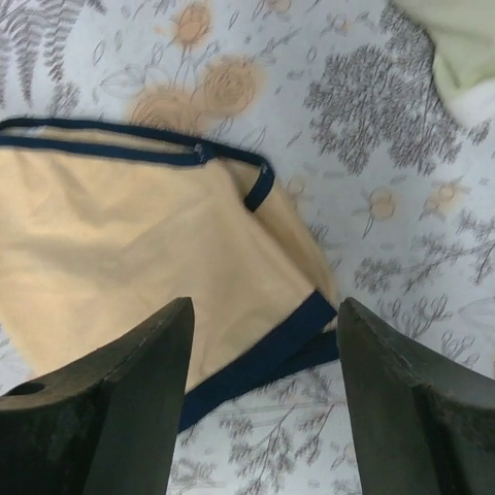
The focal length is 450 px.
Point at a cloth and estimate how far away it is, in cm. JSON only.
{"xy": [99, 219], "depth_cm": 23.6}
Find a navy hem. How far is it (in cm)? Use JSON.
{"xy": [282, 355], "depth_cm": 21.0}
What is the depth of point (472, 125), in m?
0.19
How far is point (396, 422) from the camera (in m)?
0.08
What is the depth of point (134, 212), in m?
0.23
